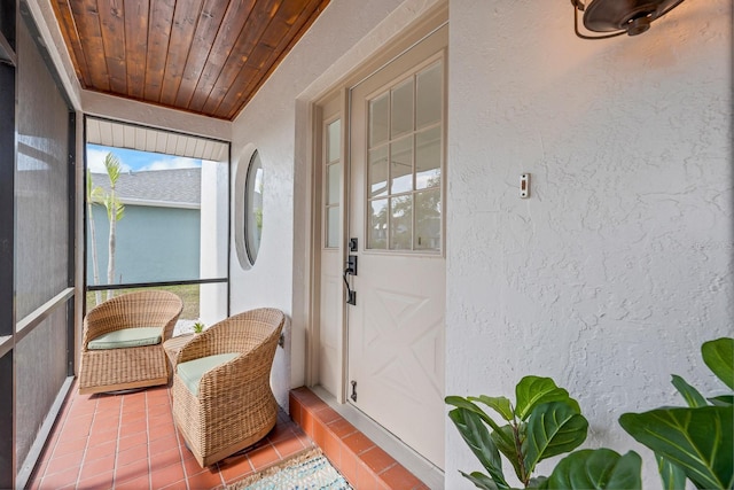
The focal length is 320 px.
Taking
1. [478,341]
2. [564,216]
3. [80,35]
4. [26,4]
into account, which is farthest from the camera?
[80,35]

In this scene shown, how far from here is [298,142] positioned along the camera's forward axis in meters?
2.33

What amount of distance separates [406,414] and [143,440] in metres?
1.69

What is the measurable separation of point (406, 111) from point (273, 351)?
1.66 meters

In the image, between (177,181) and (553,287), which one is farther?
(177,181)

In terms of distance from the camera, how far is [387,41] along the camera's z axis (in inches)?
65.9

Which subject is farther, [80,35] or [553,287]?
[80,35]

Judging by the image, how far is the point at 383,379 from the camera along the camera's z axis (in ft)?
6.01

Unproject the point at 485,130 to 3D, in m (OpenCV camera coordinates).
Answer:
(0.41, -0.40, 1.10)

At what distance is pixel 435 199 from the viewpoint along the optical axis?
5.05 ft

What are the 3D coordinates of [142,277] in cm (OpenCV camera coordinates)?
(-243, 35, 343)

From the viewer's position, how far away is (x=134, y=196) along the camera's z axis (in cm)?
363

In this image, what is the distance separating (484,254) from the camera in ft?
3.64

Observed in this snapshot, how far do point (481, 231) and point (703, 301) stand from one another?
22.3 inches

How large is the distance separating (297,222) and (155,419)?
5.66ft

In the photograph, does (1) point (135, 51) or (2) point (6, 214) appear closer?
(2) point (6, 214)

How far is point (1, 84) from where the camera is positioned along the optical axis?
1.41m

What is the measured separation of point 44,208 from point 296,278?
171 centimetres

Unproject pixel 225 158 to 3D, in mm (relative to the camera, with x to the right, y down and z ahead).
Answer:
(-1695, -1029, 3789)

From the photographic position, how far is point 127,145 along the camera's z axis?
11.2 feet

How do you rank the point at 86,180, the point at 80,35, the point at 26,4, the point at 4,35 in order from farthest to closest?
the point at 86,180 > the point at 80,35 > the point at 26,4 > the point at 4,35

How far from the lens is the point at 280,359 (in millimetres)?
2443

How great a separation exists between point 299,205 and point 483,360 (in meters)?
1.68
